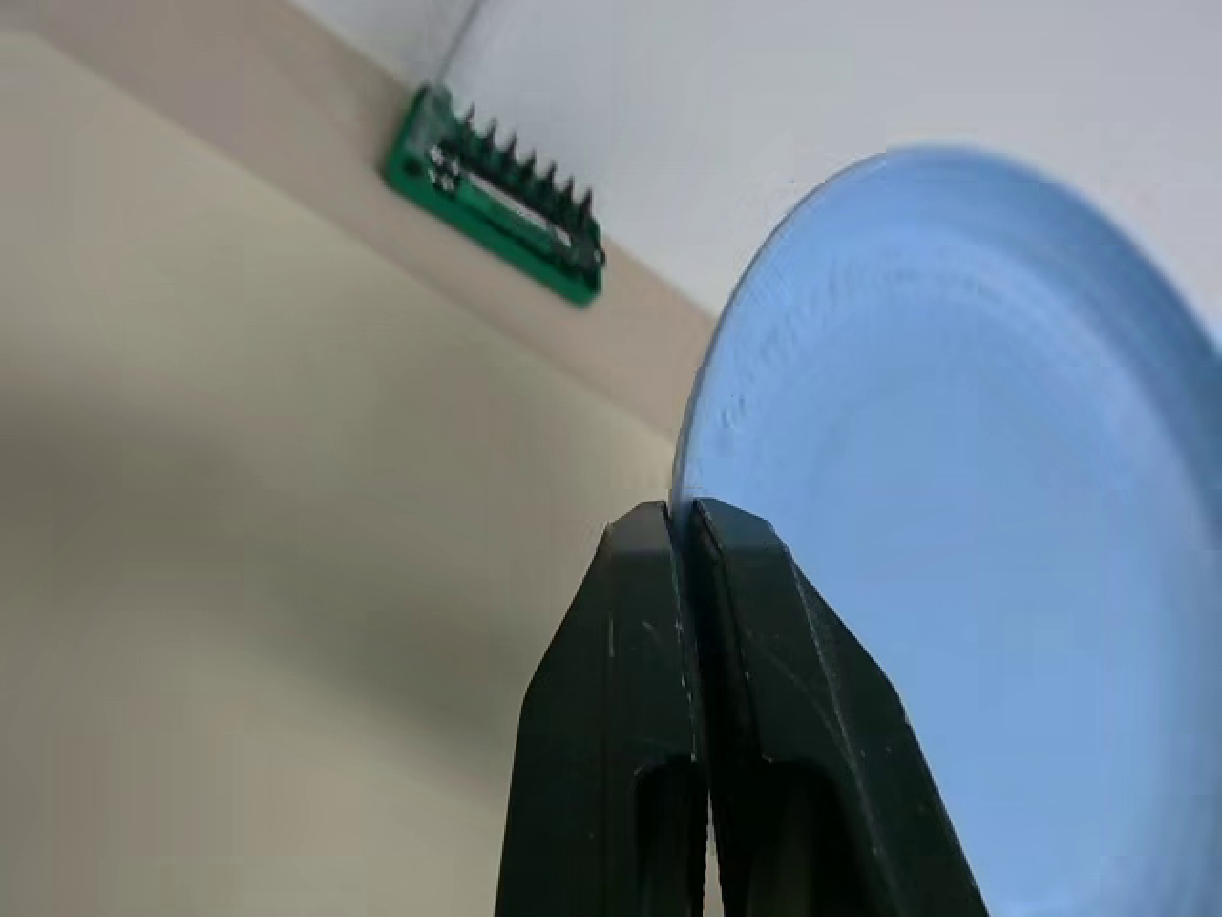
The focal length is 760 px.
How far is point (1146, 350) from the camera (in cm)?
19.2
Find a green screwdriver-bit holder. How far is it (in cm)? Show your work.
Location: (501, 190)
Endpoints: (401, 125), (605, 260)
Apparent size = sqrt((605 - 401)^2 + (260 - 125)^2) = 245 px
Physical size ≈ 14.6 cm
Depth = focal length * physical size / apparent size = 760 * 14.6 / 245 = 45.3 cm
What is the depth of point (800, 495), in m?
0.133
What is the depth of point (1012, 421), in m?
0.175
